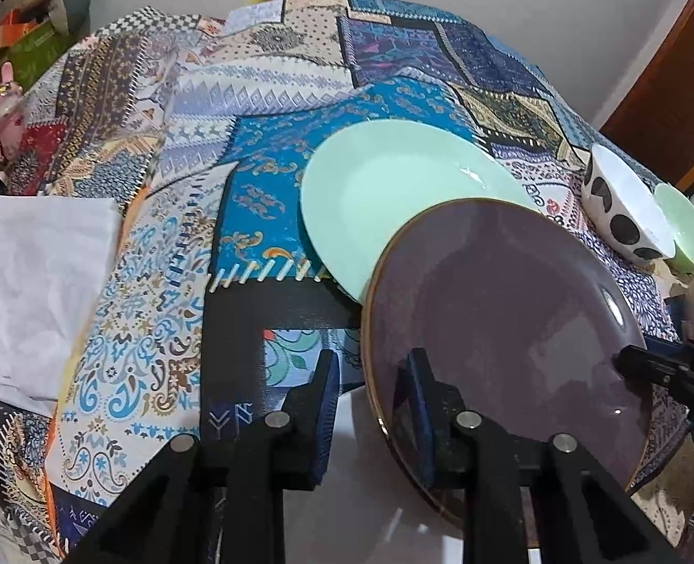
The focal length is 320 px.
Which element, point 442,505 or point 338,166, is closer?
point 442,505

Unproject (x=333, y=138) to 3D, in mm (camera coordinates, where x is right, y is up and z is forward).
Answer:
(-11, 100, 208)

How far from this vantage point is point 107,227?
0.963ft

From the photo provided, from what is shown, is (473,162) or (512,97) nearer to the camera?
(473,162)

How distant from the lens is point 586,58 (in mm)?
1144

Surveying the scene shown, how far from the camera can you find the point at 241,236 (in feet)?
0.592

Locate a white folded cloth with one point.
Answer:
(25, 281)

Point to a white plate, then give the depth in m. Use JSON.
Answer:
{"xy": [374, 515], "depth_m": 0.112}

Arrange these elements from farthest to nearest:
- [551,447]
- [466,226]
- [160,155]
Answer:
[160,155] → [466,226] → [551,447]

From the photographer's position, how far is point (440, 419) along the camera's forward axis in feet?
0.254

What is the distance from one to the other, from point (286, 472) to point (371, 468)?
0.234 feet

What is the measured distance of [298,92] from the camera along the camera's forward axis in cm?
34.9

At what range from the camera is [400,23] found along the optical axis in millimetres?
481

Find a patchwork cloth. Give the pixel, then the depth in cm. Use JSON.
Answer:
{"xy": [192, 177], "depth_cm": 24.8}

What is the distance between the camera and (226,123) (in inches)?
12.60

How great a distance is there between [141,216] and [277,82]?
0.776 ft

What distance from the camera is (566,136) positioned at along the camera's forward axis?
39.3 centimetres

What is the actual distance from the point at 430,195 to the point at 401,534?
0.209 metres

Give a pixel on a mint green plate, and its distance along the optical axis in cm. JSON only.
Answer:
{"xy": [389, 193], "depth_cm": 21.1}

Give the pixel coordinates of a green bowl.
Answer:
(685, 224)

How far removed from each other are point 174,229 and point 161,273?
0.039 metres

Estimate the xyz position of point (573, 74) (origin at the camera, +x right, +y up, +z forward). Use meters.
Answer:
(1.359, 1.294, 1.278)
